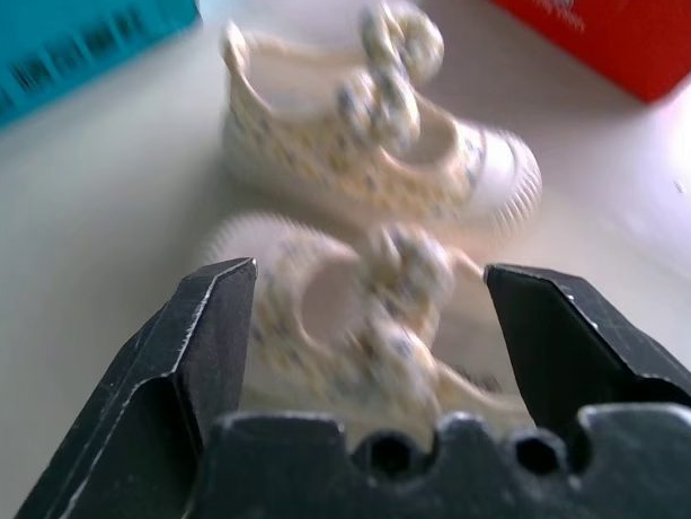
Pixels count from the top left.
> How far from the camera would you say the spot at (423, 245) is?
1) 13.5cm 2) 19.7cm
1) 13.5cm
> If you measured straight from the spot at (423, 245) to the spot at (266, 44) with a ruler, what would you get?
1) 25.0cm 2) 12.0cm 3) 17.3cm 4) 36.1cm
2) 12.0cm
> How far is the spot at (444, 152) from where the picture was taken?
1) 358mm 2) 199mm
2) 199mm
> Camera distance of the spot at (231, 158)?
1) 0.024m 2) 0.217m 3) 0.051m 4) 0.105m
2) 0.217m
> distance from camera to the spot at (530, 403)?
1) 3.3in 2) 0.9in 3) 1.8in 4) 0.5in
1) 3.3in
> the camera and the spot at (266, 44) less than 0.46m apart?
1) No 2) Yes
2) Yes
